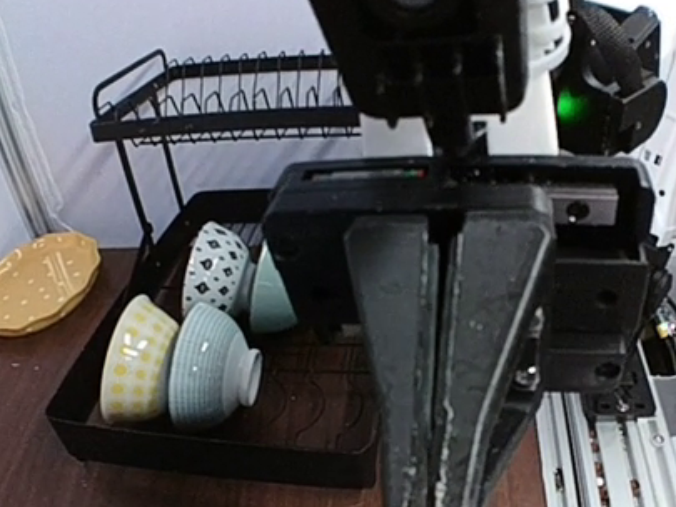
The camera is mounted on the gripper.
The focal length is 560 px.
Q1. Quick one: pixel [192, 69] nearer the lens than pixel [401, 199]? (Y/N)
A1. N

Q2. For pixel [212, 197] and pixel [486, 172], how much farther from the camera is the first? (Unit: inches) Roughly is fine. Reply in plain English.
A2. It's 24 inches farther away.

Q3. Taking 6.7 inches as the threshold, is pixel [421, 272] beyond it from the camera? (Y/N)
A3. N

